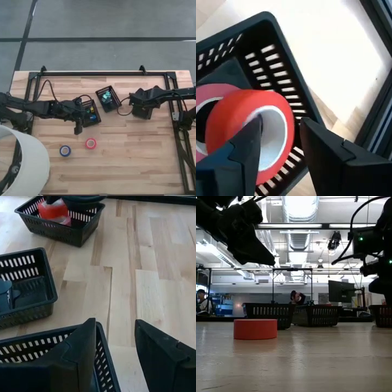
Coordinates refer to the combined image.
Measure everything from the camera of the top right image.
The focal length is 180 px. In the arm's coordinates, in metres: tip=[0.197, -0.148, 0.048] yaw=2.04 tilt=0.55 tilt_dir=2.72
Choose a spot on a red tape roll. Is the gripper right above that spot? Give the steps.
Red tape roll: pixel (258, 109)
Spot straight below the gripper: (275, 124)
Offset right in the image ~ -0.014 m
Offset up in the image ~ 0.012 m
Image right, in the arm's axes = (cos(yaw), sin(yaw)) = (cos(2.04), sin(2.04)) = (-0.452, 0.892)
Image up, in the arm's axes = (-sin(yaw), cos(yaw)) = (-0.892, -0.452)
Move = offset right * image right + offset up * image up = -0.014 * (-0.452, 0.892) + 0.012 * (-0.892, -0.452) = (-0.004, -0.018) m
Target = tip + move = (0.197, -0.148) + (-0.004, -0.018) = (0.193, -0.166) m
Length of the move = sqrt((-0.004)**2 + (-0.018)**2) = 0.018 m
Lined up (within 0.02 m)? 0.018 < 0.02, so yes
